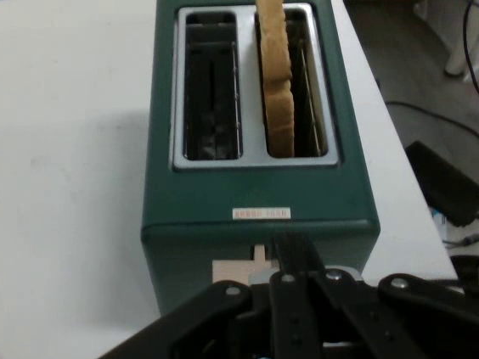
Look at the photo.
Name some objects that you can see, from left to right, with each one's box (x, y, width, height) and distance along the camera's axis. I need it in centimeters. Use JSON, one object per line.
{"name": "green toaster", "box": [141, 0, 239, 313], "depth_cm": 28.1}
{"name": "bread slice", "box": [256, 0, 38, 158], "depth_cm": 28.3}
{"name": "dark brown object", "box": [406, 142, 73, 85], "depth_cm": 111.3}

